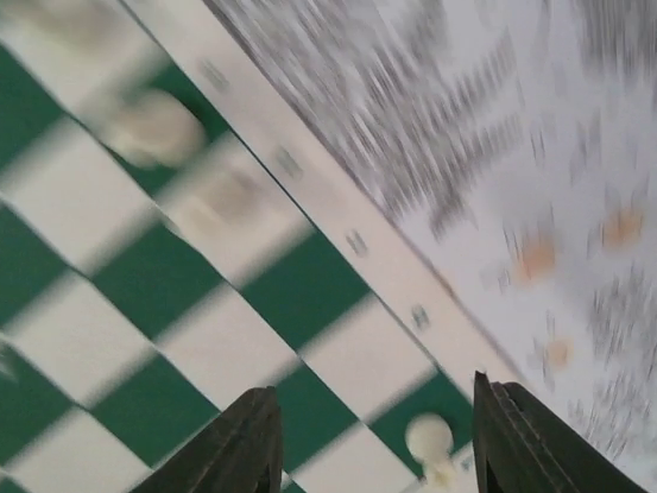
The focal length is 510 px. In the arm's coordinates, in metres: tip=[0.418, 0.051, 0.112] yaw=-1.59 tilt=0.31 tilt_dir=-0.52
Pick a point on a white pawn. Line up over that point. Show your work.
White pawn: at (428, 430)
Where the gripper would land: (351, 281)
Gap right in the image ≈ 0.029 m
Gap up in the image ≈ -0.062 m
Image right, in the arm's axes = (cos(yaw), sin(yaw)) = (cos(-1.59), sin(-1.59)) = (-0.019, -1.000)
Image up, in the arm's axes = (-sin(yaw), cos(yaw)) = (1.000, -0.019)
Move = gap right × image right + gap up × image up = 0.029 × (-0.019, -1.000) + (-0.062) × (1.000, -0.019) = (-0.063, -0.028) m
Target = tip + move = (0.418, 0.051) + (-0.063, -0.028) = (0.355, 0.023) m
Distance to move = √((-0.063)² + (-0.028)²) = 0.069 m
Already lined up (within 0.02 m)? 0.069 ≥ 0.02, so no
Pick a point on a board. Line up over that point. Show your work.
Board: at (82, 316)
Where the gripper would land: (351, 281)
Gap right in the image ≈ -0.097 m
Gap up in the image ≈ -0.010 m
Image right, in the arm's axes = (cos(yaw), sin(yaw)) = (cos(-1.59), sin(-1.59)) = (-0.019, -1.000)
Image up, in the arm's axes = (-sin(yaw), cos(yaw)) = (1.000, -0.019)
Move = gap right × image right + gap up × image up = -0.097 × (-0.019, -1.000) + (-0.010) × (1.000, -0.019) = (-0.008, 0.097) m
Target = tip + move = (0.418, 0.051) + (-0.008, 0.097) = (0.410, 0.148) m
Distance to move = √((-0.008)² + 0.097²) = 0.097 m
Already lined up (within 0.02 m)? 0.097 ≥ 0.02, so no
